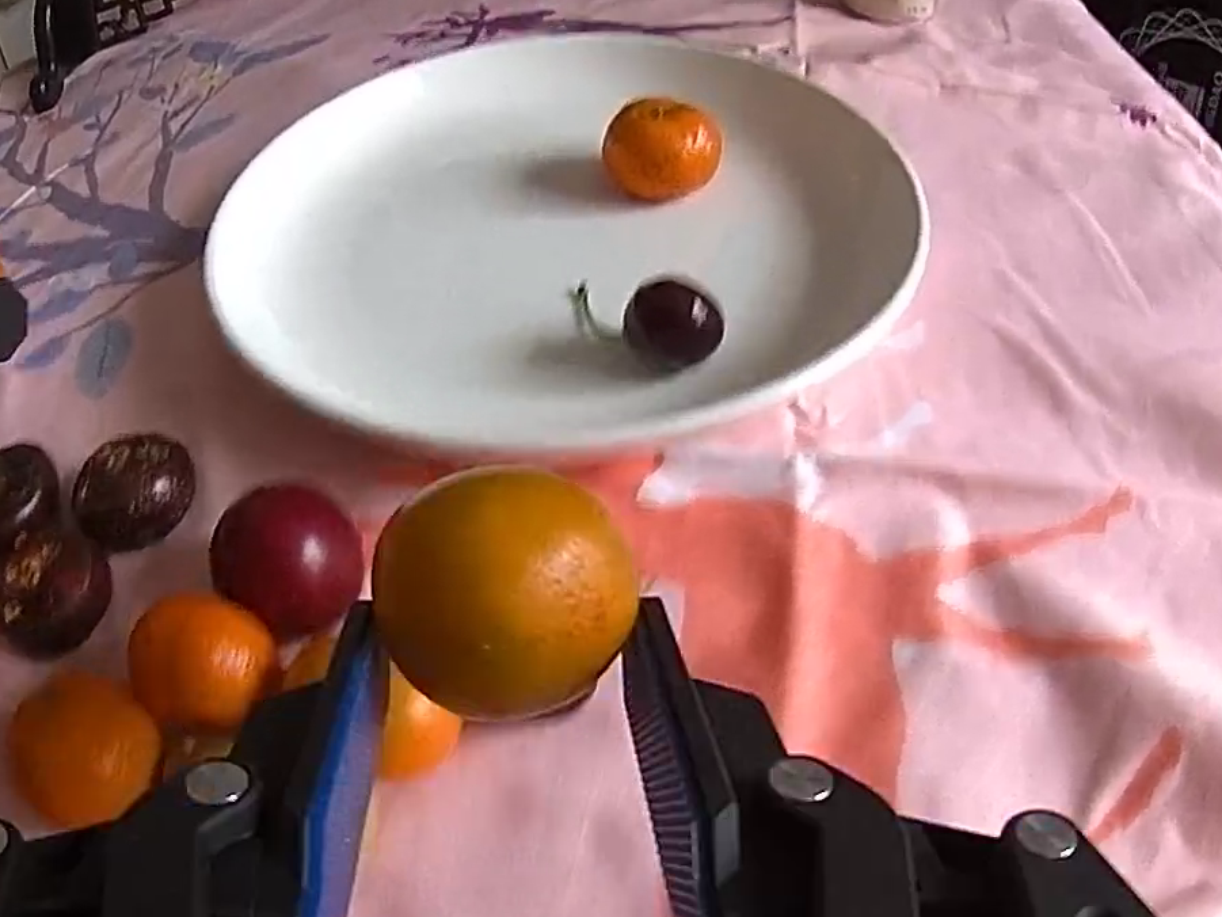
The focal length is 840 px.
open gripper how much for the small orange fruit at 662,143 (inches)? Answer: 1.8 inches
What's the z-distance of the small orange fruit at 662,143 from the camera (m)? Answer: 0.290 metres
